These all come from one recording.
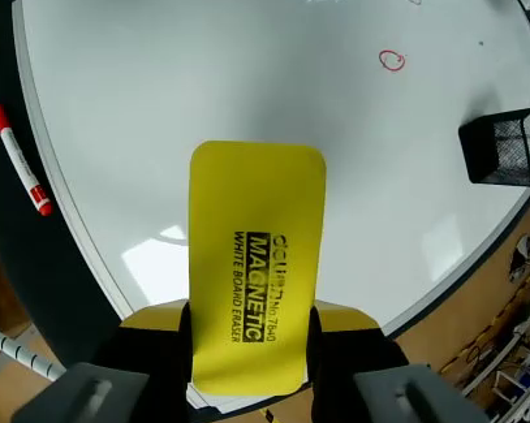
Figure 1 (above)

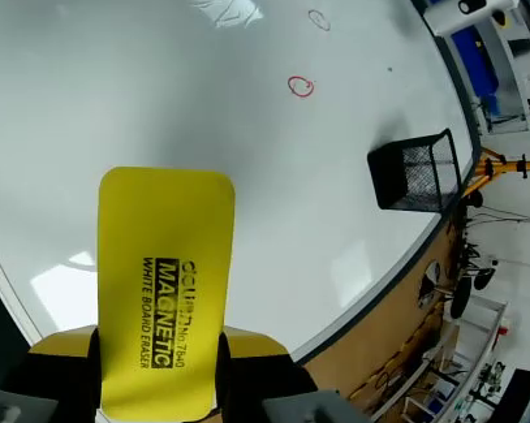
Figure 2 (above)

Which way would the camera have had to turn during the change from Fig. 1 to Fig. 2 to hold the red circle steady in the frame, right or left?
left
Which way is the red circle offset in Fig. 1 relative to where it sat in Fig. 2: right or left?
right
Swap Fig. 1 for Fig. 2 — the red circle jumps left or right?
left
